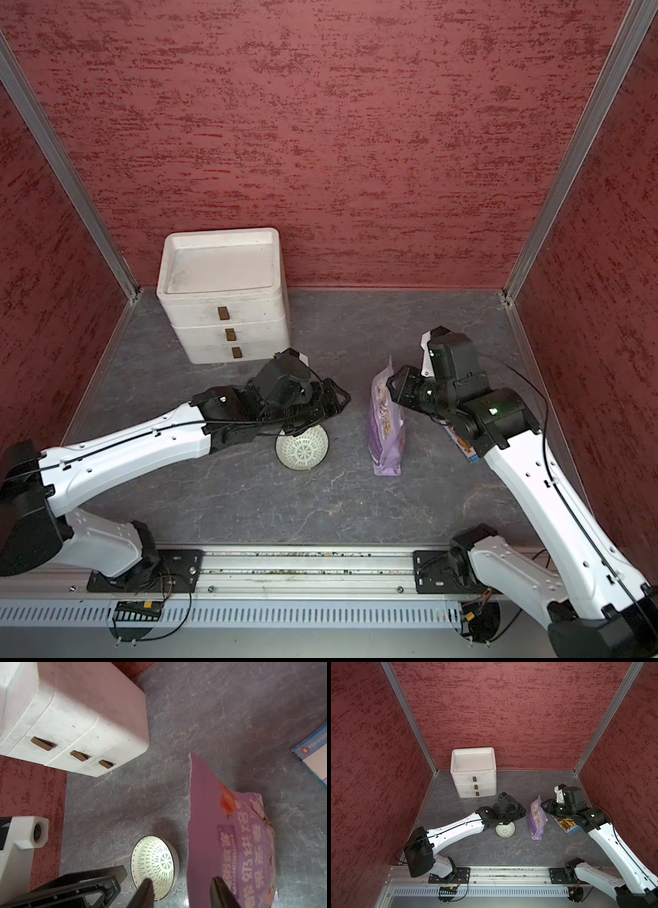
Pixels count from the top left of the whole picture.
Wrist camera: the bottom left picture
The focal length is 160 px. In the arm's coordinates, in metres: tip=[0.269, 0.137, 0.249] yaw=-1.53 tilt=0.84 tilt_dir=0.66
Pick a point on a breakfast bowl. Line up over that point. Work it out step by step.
Breakfast bowl: at (154, 865)
Spot straight below the gripper: (188, 883)
Offset right in the picture: about -0.217 m
Offset up in the picture: about -0.050 m (measured parallel to the ground, though from here the point appears above the landing spot)
Picture right, in the arm's axes = (cos(yaw), sin(yaw)) = (cos(-1.53), sin(-1.53)) = (0.041, -0.999)
Picture up, in the arm's axes = (-sin(yaw), cos(yaw)) = (0.999, 0.041)
Move = offset right * picture right + offset up * picture up = -0.217 * (0.041, -0.999) + (-0.050) * (0.999, 0.041) = (-0.059, 0.215) m
New position = tip + move = (0.269, 0.137) + (-0.059, 0.215) = (0.210, 0.352) m
Distance to move = sqrt((-0.059)^2 + 0.215^2) = 0.223 m
Lined up to begin with (within 0.02 m)? 0.223 >= 0.02, so no
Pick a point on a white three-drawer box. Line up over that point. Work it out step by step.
White three-drawer box: at (63, 713)
Spot straight below the gripper: (188, 883)
Offset right in the picture: about -0.272 m
Offset up in the picture: about 0.221 m
Picture right, in the arm's axes = (cos(yaw), sin(yaw)) = (cos(-1.53), sin(-1.53)) = (0.041, -0.999)
Picture up, in the arm's axes = (-sin(yaw), cos(yaw)) = (0.999, 0.041)
Move = offset right * picture right + offset up * picture up = -0.272 * (0.041, -0.999) + 0.221 * (0.999, 0.041) = (0.210, 0.281) m
New position = tip + move = (0.269, 0.137) + (0.210, 0.281) = (0.479, 0.418) m
Distance to move = sqrt(0.210^2 + 0.281^2) = 0.351 m
Lined up to begin with (within 0.02 m)? 0.351 >= 0.02, so no
